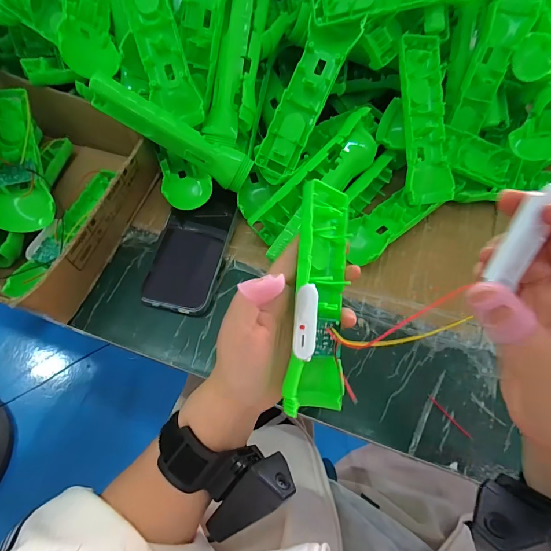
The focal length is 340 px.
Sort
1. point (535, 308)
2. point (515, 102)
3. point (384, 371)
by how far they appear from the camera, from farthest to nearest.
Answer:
point (515, 102), point (384, 371), point (535, 308)

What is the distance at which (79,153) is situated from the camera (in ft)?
1.386

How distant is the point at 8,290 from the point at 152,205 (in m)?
0.161

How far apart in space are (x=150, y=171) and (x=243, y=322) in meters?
0.261

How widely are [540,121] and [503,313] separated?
349 millimetres

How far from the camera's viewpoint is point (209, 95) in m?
0.357

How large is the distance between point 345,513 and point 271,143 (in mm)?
397

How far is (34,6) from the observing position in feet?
1.127

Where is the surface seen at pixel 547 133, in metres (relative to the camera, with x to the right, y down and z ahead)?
(0.289, -0.151, 0.366)

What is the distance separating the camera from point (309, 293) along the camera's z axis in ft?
0.758

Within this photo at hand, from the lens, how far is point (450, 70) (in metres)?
0.385

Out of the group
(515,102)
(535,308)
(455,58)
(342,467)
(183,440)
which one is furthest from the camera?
(342,467)

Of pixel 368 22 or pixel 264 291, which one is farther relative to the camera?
pixel 368 22

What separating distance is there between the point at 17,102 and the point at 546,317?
50.0 centimetres

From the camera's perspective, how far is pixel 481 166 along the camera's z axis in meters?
0.378

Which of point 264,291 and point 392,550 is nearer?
point 264,291

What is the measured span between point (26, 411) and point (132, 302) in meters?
0.923

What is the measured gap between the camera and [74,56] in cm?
30.4

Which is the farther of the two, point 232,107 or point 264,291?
point 232,107

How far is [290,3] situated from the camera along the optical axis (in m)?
0.359

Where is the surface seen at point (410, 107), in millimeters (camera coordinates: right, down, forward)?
(135, -168, 344)

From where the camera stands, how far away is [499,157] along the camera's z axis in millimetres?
377

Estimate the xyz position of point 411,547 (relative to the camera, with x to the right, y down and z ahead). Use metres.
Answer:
(0.147, 0.293, 0.372)
